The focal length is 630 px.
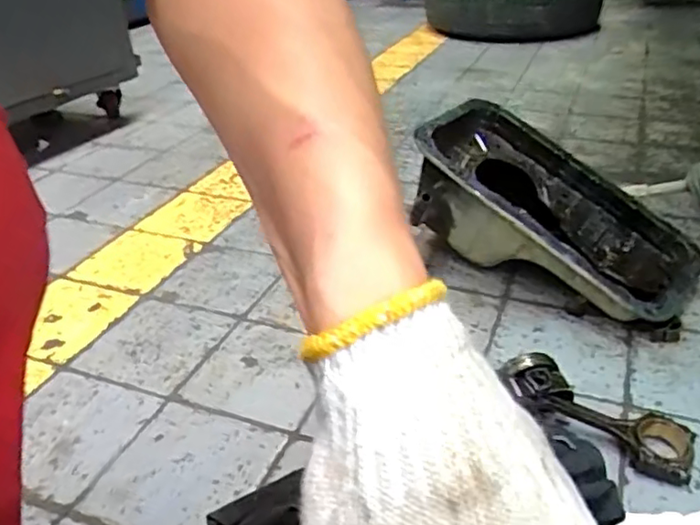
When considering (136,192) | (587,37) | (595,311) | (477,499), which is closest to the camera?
(477,499)

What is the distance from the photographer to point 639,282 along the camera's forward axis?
0.810 m

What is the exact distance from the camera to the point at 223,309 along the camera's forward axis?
0.850m

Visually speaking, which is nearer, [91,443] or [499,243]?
[91,443]

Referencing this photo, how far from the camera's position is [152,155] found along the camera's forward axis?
4.511 feet

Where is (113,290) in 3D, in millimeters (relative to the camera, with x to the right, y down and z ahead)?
(-338, 40, 906)

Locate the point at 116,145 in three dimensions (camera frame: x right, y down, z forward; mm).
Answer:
(-533, -266, 1443)

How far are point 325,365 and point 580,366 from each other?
596mm

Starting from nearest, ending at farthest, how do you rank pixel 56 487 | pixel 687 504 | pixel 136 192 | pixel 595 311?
pixel 687 504 < pixel 56 487 < pixel 595 311 < pixel 136 192

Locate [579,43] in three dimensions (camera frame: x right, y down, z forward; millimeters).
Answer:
(845, -806, 2303)

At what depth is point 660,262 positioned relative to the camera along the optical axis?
0.838 metres

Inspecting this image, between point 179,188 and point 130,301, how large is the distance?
363mm

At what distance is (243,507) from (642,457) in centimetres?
36.2

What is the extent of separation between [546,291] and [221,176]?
670 mm

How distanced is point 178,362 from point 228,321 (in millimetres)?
90

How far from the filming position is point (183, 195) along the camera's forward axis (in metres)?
1.163

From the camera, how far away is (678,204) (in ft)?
3.330

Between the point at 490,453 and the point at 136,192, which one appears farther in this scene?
the point at 136,192

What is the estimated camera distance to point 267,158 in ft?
0.744

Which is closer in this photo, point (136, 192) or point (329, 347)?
point (329, 347)

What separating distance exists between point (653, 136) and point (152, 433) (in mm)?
1153

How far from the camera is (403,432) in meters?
0.168

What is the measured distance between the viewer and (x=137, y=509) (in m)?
0.573
